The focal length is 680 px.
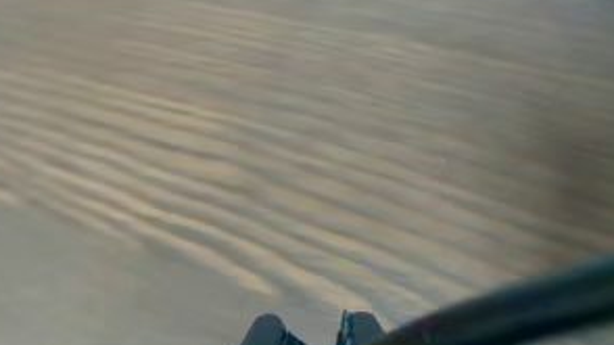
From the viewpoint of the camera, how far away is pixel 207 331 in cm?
31.7

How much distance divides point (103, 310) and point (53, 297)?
0.099 feet

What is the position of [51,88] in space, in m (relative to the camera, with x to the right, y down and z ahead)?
(-0.150, -0.049, 0.395)

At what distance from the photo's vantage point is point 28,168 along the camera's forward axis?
0.38 meters

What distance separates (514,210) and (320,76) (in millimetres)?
118

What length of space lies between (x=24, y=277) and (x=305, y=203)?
0.15m

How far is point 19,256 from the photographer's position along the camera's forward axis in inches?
14.18

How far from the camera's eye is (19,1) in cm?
42.9

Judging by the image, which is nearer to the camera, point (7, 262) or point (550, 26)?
point (550, 26)

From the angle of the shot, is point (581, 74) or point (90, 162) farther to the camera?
point (90, 162)

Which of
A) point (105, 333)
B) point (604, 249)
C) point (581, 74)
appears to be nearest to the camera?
point (604, 249)

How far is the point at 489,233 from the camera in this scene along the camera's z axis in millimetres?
297

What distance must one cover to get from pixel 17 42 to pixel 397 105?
0.24m

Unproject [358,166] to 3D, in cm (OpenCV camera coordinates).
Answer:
(2.4, -0.4, 32.5)

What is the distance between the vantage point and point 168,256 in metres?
0.34

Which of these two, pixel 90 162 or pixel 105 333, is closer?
pixel 105 333

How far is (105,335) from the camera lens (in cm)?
33.1

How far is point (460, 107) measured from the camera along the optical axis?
32.1 centimetres

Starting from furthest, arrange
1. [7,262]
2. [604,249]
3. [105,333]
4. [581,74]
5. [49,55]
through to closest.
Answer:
[49,55] > [7,262] > [105,333] > [581,74] > [604,249]

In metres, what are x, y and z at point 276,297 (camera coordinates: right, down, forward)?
(-0.014, 0.056, 0.314)

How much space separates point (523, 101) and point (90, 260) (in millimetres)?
226

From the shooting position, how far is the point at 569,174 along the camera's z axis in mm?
296

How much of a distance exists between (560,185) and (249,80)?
16.4cm
